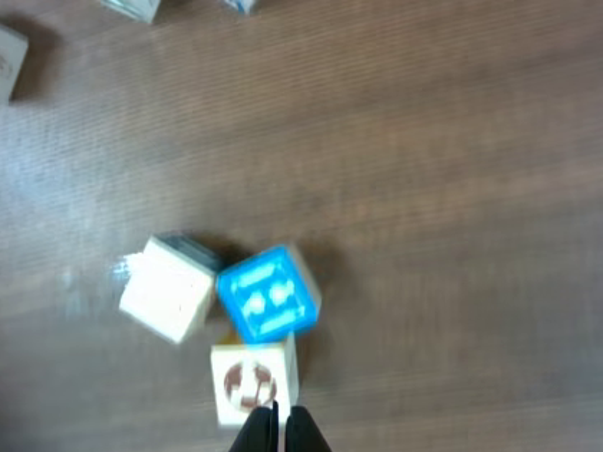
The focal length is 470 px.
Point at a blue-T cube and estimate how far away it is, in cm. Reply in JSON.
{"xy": [266, 287], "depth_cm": 17.3}
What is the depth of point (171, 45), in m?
0.20
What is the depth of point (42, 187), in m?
0.21
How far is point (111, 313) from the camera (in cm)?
21.7
